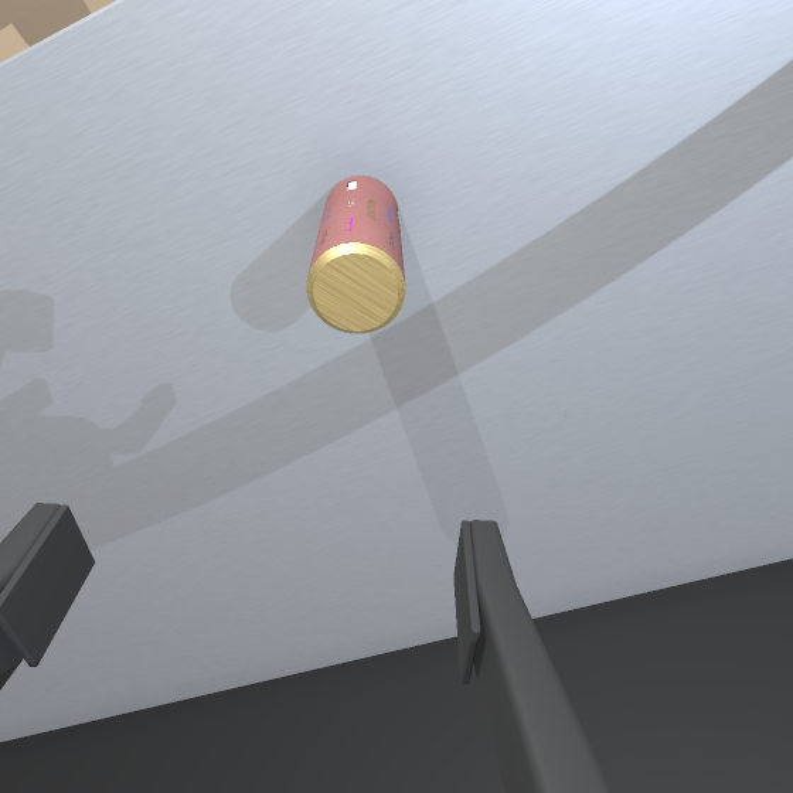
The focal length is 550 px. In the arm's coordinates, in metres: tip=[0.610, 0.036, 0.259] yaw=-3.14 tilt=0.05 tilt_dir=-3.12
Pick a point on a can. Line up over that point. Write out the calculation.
Can: at (357, 258)
Where the gripper would land: (342, 170)
Error right in the picture ≈ 0.014 m
Error up in the picture ≈ -0.009 m
Picture right, in the arm's axes = (cos(yaw), sin(yaw)) = (cos(-3.14), sin(-3.14)) = (-1.000, -0.002)
Picture up, in the arm's axes = (-sin(yaw), cos(yaw)) = (0.002, -1.000)
Move = error right × picture right + error up × picture up = 0.014 × (-1.000, -0.002) + (-0.009) × (0.002, -1.000) = (-0.014, 0.009) m
Goal = tip + move = (0.610, 0.036) + (-0.014, 0.009) = (0.596, 0.045) m
Distance to move = √((-0.014)² + 0.009²) = 0.017 m
Lined up before the move (within 0.02 m)? 0.017 < 0.02, so yes
